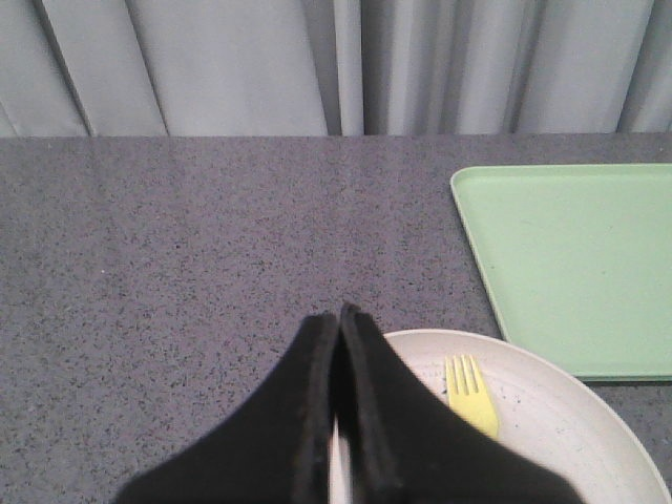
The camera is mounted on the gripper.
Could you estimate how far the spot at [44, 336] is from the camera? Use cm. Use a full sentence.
The distance between the lens and the spot at [44, 336] is 37.0 centimetres.
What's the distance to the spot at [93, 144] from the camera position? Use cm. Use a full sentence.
The spot at [93, 144] lies at roughly 61.6 centimetres from the camera.
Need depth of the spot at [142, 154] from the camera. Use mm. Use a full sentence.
The range from the camera to the spot at [142, 154] is 592 millimetres.
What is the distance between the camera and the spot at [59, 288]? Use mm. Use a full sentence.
The spot at [59, 288] has a depth from the camera of 411 millimetres.
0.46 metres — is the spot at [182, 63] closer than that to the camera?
no
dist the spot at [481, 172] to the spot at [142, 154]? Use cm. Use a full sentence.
In the real scene, the spot at [481, 172] and the spot at [142, 154] are separated by 37.8 centimetres, point to point.
